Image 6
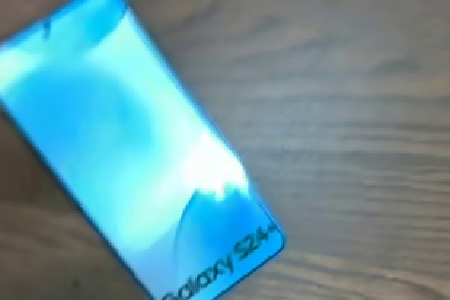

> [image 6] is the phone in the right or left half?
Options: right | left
left
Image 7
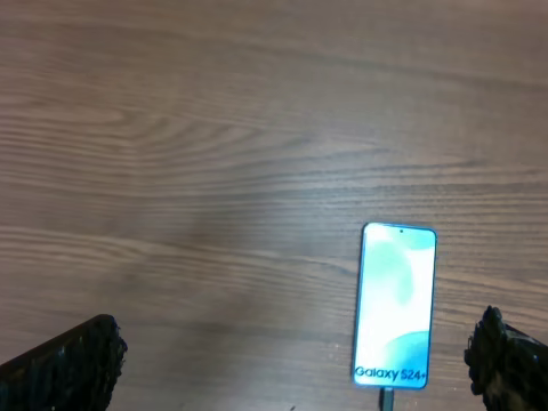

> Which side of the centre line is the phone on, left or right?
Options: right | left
right
